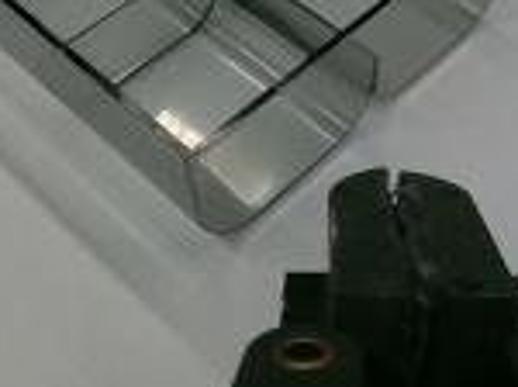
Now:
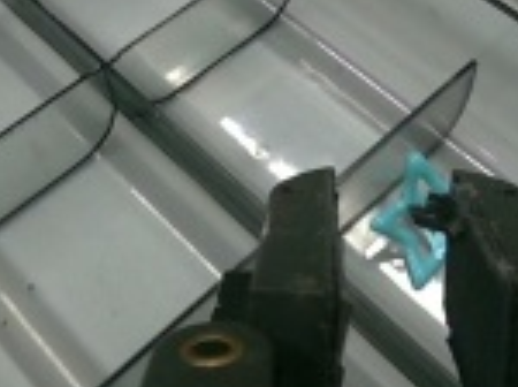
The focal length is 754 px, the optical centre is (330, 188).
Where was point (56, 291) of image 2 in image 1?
[53, 20]
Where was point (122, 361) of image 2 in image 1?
[101, 57]
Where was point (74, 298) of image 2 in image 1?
[66, 23]
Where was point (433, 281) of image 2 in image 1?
hidden
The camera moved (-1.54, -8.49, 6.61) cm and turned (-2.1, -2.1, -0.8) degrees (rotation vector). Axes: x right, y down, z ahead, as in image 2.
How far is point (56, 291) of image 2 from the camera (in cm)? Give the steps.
Match in image 1: (53, 20)
Lens distortion: small
Corrected for the turn = (53, 20) rotated by (2.1, 2.1, 0.8) degrees = (84, -11)
Shift in y = -11 - 291 = -302 px
Pixels from centre = -11 - 188 = -199 px
Depth = (focal length * move down - pixels from centre * move ahead) / shift = (754 * (-8.49) - (-199) * 6.61) / (-302) = (-6401.46 - (-1315.39)) / (-302) = -5086.07 / (-302) = 16.8 cm
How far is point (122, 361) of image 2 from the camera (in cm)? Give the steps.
Match in image 1: (101, 57)
Lens distortion: small
Corrected for the turn = (101, 57) rotated by (2.1, 2.1, 0.8) degrees = (131, 27)
Shift in y = 27 - 361 = -334 px
Pixels from centre = 27 - 188 = -161 px
Depth = (focal length * move down - pixels from centre * move ahead) / shift = (754 * (-8.49) - (-161) * 6.61) / (-334) = (-6401.46 - (-1064.21)) / (-334) = -5337.25 / (-334) = 16.0 cm
